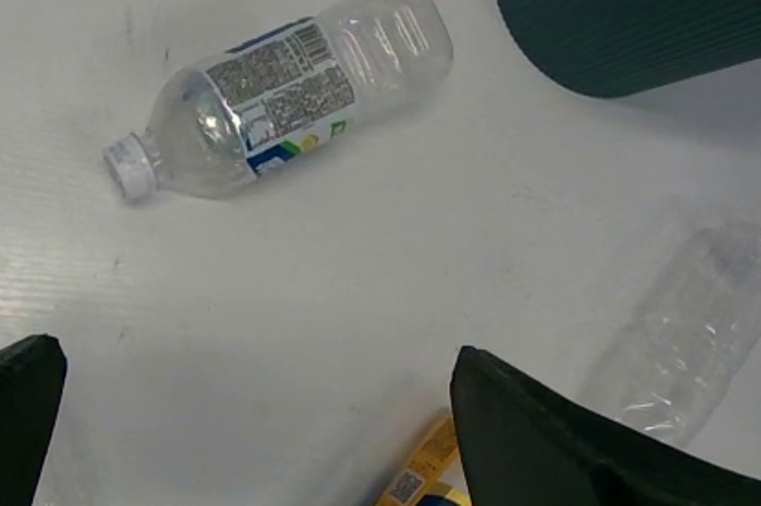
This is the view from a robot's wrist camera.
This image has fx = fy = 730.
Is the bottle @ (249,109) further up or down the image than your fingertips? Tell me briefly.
The bottle @ (249,109) is further up in the image.
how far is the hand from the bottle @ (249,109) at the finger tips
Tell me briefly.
The distance from the fingertips to the bottle @ (249,109) is 22.8 centimetres.
